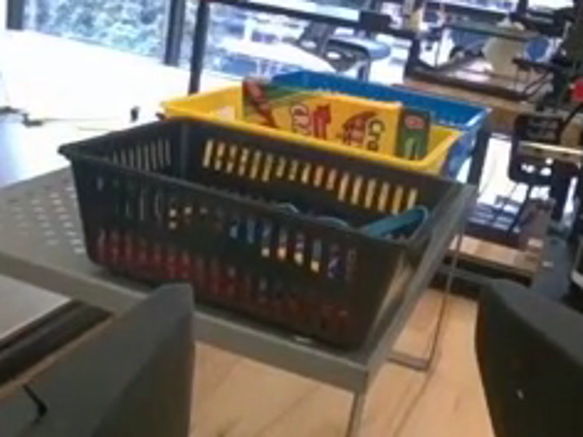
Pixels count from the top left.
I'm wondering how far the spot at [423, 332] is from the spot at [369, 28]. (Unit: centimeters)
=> approximately 335.7cm
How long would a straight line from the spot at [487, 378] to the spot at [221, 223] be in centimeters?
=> approximately 21.6cm
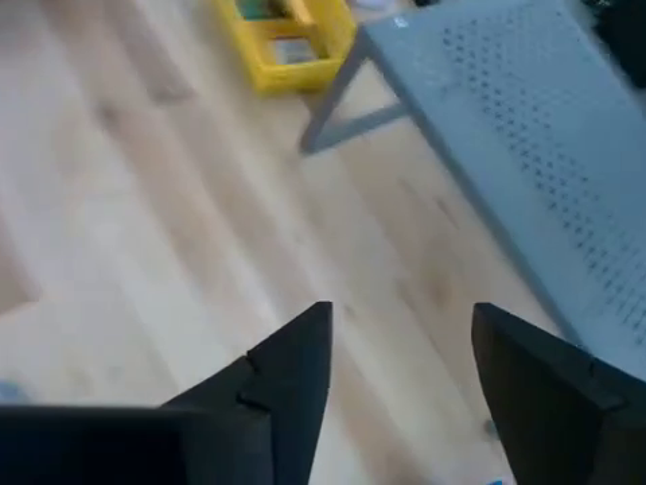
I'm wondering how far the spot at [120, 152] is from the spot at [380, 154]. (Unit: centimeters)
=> approximately 23.7cm
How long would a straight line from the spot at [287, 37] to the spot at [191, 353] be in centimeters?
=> approximately 30.6cm
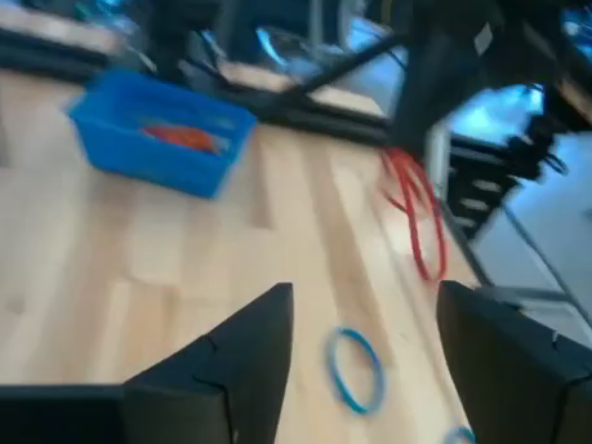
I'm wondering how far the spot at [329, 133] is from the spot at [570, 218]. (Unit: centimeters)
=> approximately 275.3cm
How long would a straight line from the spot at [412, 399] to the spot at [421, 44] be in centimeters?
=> approximately 25.9cm
